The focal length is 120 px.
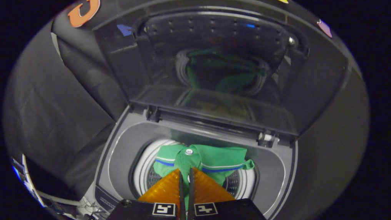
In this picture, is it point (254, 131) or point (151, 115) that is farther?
point (151, 115)

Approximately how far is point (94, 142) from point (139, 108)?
1050 millimetres

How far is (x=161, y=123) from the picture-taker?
0.206 m

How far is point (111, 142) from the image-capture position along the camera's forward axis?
19.2 cm

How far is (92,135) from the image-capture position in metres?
0.776

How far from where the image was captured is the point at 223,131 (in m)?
0.188

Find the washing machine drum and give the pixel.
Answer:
(142, 172)

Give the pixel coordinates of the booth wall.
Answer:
[54,107]

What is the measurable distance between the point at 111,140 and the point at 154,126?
97 mm

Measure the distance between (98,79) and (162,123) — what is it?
2.537 feet

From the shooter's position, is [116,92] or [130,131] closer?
[130,131]

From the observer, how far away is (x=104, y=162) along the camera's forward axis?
0.166m

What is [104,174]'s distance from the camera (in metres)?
0.152

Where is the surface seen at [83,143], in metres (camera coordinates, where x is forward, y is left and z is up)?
(0.708, 0.983, -0.316)

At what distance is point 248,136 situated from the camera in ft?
0.585

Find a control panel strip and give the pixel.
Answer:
(105, 201)

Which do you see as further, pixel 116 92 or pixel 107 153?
pixel 116 92

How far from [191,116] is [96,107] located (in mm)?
909

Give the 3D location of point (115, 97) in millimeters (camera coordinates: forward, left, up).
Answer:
(805, 605, 122)

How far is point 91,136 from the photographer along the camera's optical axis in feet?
2.505

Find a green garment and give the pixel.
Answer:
(212, 161)
